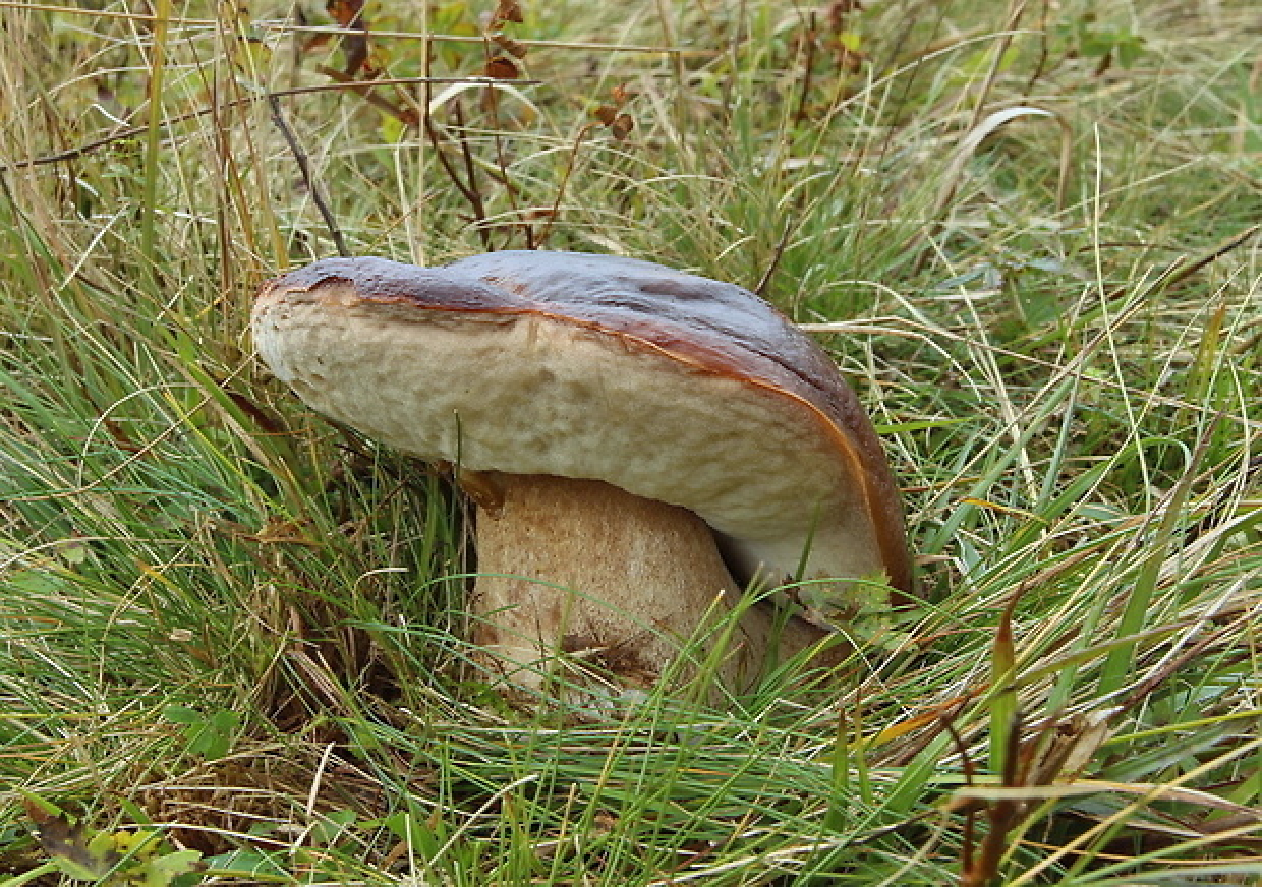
### distance from camera to the mushroom at (x=607, y=448)?
around 43.1 cm

### What's the spatial distance between the thin twig at (x=308, y=175) and the mushroom at (x=607, y=448)?
around 17.6 cm

### Give me the range from the camera to the mushroom stem at (x=605, y=588).
around 47.3 cm

